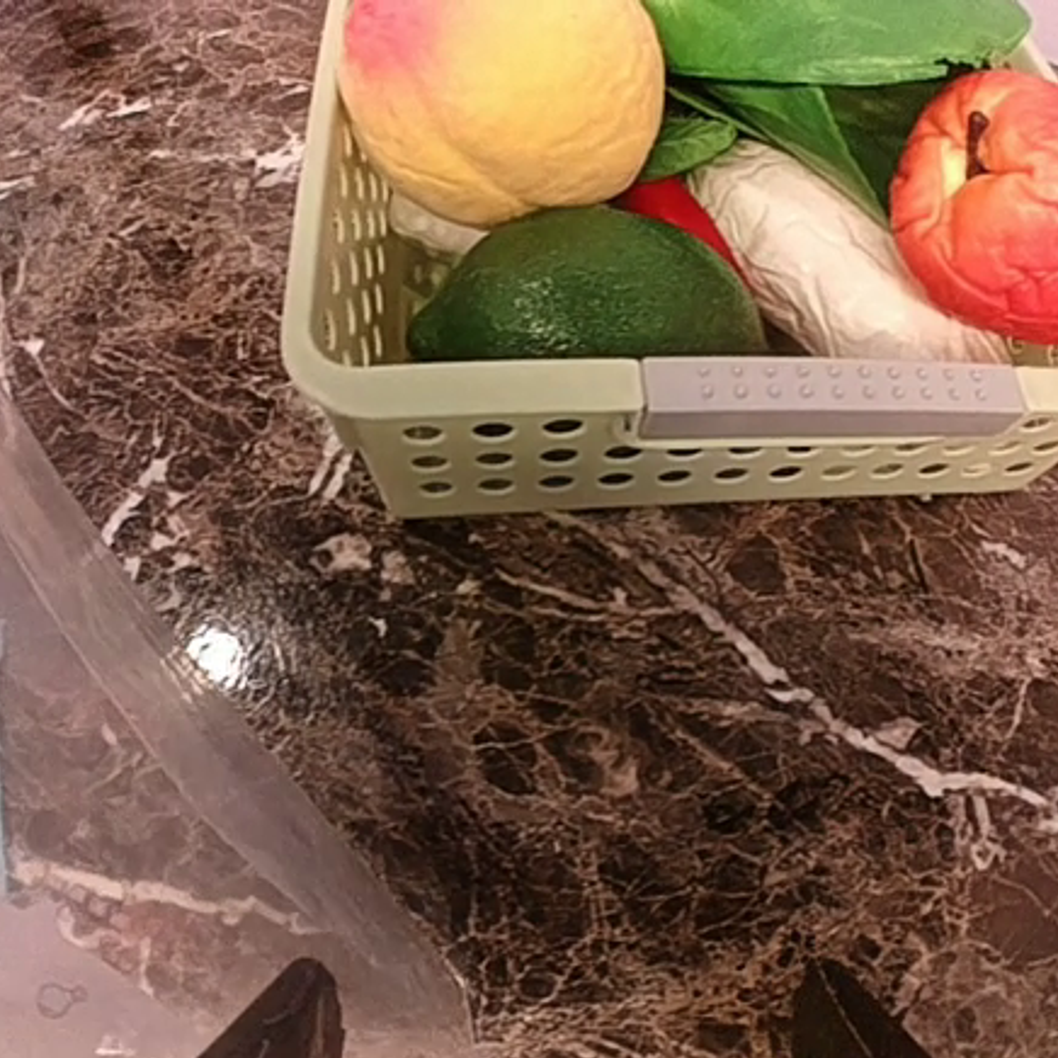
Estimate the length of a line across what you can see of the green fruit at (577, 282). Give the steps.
True size ≈ 6.8 cm
Opposite edges: (441, 285), (740, 279)
Apparent size = √((740 - 441)² + (285 - 279)²) = 299 px
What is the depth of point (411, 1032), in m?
0.18
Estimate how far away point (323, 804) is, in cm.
19.7
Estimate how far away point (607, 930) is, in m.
0.19
